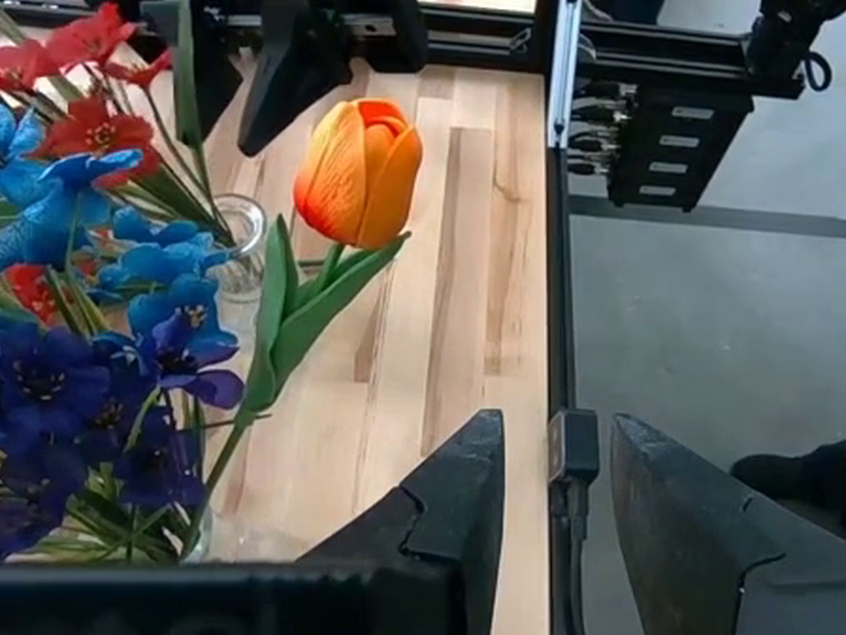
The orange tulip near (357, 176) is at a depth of 17 centimetres.
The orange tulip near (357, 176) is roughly 3 centimetres across.
